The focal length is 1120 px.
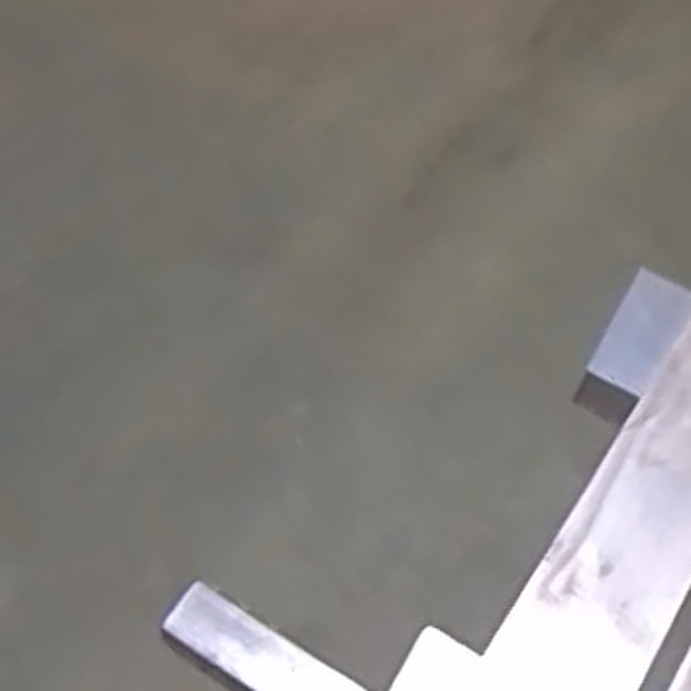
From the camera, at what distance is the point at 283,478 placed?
64.76 inches

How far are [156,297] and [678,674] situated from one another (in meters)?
1.177

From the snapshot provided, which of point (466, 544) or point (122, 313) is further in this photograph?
point (122, 313)

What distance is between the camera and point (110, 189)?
1976 millimetres

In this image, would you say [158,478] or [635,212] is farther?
[635,212]

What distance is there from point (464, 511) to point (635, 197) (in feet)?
2.182

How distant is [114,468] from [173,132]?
25.60 inches

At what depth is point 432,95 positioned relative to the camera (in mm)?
2009

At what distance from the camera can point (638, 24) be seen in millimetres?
2267

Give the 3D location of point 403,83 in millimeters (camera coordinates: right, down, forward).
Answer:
(106, -483, 2021)

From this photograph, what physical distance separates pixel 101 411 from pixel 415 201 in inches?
24.59

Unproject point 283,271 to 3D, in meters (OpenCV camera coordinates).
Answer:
(-0.104, -0.126, 1.905)

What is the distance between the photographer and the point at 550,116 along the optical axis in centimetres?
196.6

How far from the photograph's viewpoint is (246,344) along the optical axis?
1.828 metres

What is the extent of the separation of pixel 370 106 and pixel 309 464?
0.707 m

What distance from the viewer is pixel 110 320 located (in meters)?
1.875

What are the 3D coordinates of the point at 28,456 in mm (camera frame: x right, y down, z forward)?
(-470, 161, 1721)

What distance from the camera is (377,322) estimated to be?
5.979 ft

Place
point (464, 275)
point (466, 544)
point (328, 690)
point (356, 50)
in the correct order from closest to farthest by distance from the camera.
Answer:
point (328, 690) → point (466, 544) → point (464, 275) → point (356, 50)

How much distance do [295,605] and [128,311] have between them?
576mm

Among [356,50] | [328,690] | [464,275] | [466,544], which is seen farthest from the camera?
[356,50]

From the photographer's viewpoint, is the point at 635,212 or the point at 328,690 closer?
the point at 328,690

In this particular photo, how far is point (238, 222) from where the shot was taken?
1952 mm
